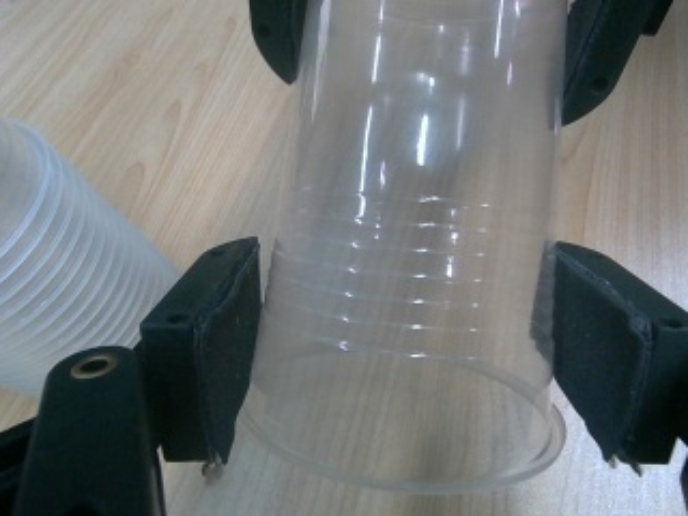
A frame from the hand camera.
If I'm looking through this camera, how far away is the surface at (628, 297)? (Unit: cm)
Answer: 7.4 cm
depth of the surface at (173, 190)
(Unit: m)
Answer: 0.250 m
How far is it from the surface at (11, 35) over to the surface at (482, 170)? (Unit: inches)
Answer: 17.5 in
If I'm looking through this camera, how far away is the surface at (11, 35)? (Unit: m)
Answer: 0.381 m
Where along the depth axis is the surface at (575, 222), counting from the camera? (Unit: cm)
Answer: 19.1 cm
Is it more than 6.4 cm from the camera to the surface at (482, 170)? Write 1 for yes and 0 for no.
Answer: 1
